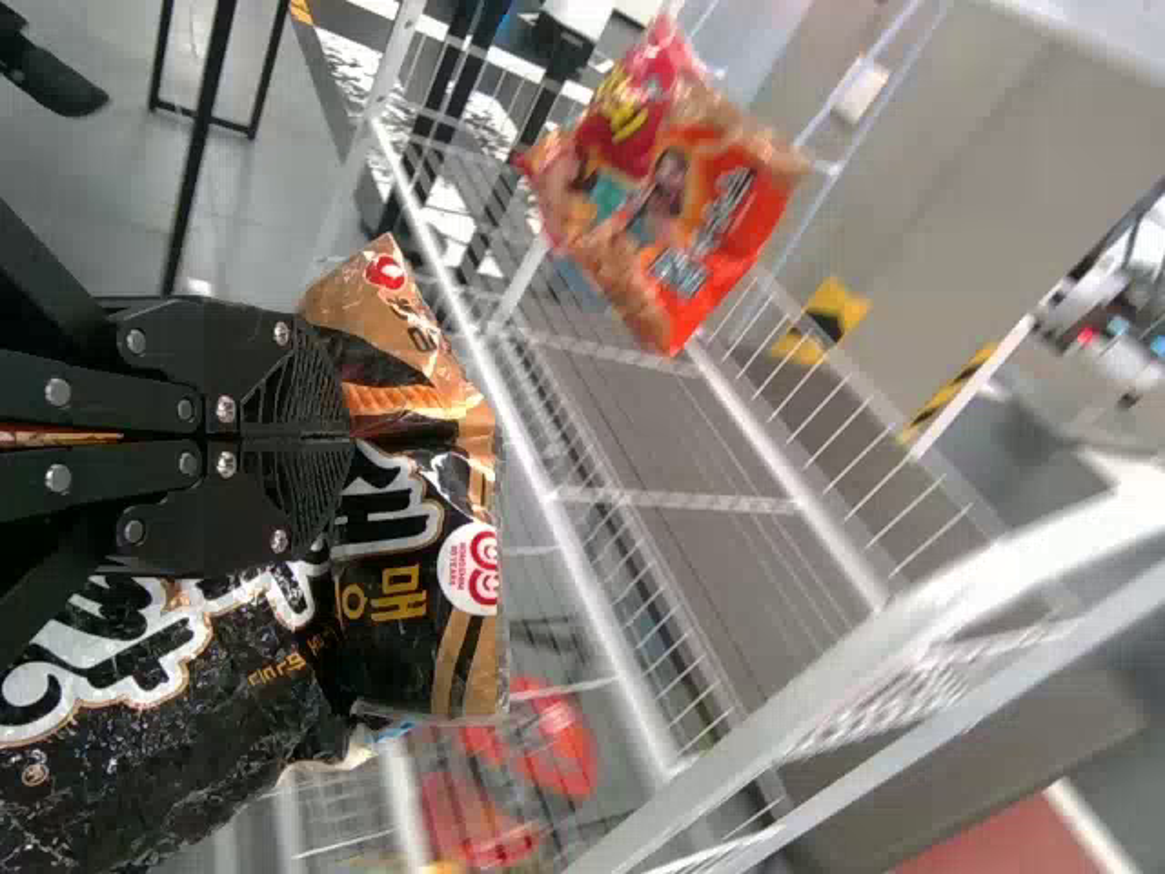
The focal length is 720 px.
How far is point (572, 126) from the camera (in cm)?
73.5
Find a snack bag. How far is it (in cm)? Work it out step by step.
Position in the image: (665, 192)
Edges: (585, 267), (740, 112)
Apparent size = √((740 - 585)² + (267 - 112)²) = 219 px
Real size ≈ 19.3 cm
Distance from the camera = focal length · real size / apparent size = 720 · 19.3 / 219 = 63.5 cm
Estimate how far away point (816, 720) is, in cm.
26.8
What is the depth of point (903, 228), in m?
1.591
